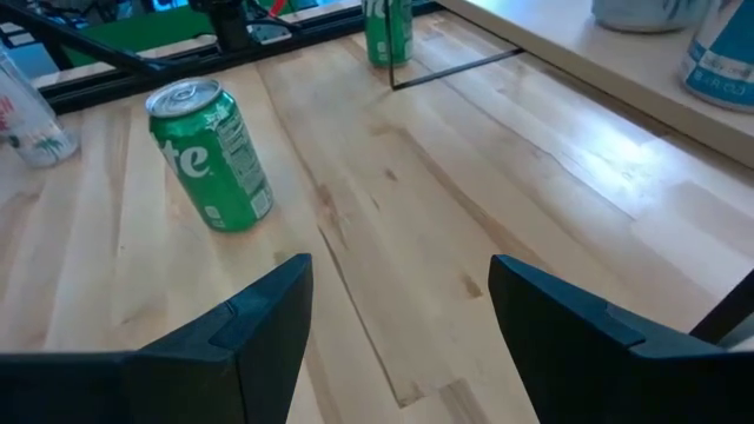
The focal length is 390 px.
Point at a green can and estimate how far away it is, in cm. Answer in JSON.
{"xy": [197, 127], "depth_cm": 26.5}
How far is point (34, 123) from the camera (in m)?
0.424
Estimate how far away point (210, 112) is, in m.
0.269
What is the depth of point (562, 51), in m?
0.219
